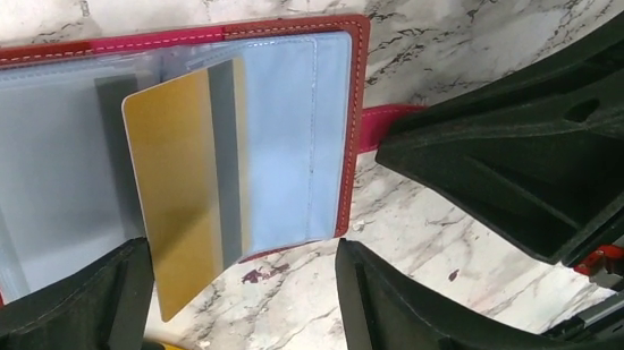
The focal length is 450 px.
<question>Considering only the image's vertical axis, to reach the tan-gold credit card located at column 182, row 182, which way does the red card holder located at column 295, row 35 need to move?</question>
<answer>down</answer>
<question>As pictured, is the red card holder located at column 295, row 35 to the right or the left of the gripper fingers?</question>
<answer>right</answer>
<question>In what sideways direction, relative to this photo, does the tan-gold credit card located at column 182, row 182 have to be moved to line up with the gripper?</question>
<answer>right</answer>
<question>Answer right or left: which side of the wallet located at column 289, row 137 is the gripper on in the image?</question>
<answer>left</answer>
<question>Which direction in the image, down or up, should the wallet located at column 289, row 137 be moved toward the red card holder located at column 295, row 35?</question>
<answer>up</answer>
